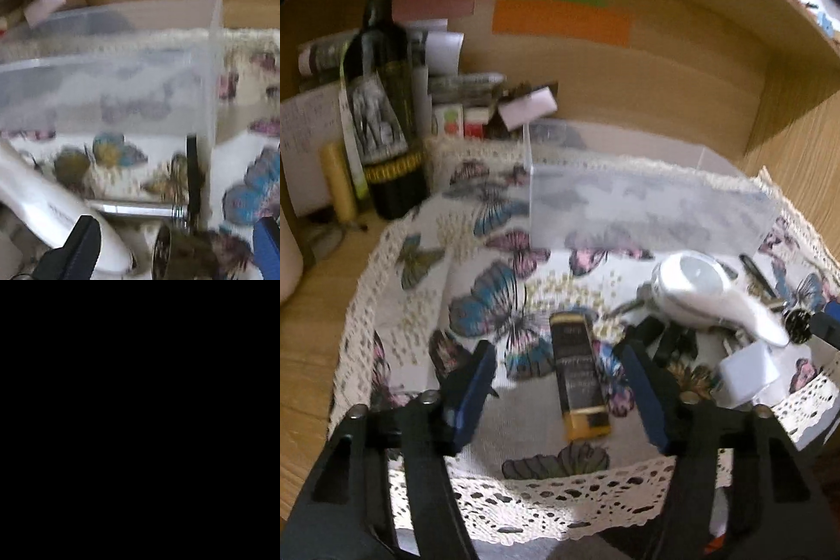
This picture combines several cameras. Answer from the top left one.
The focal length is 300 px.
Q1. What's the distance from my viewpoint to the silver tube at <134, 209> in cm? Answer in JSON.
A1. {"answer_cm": 17.7}

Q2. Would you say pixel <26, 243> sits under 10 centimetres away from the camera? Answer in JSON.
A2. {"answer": false}

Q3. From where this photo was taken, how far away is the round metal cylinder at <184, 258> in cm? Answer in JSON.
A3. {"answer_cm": 13.9}

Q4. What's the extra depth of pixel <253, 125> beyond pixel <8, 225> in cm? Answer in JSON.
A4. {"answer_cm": 3.4}

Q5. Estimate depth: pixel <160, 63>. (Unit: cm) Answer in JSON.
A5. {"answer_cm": 19.5}

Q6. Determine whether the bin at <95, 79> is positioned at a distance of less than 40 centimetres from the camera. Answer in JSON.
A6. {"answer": true}

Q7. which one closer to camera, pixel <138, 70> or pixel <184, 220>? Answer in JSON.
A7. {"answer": "pixel <184, 220>"}

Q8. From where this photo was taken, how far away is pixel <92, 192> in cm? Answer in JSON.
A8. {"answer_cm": 20.8}

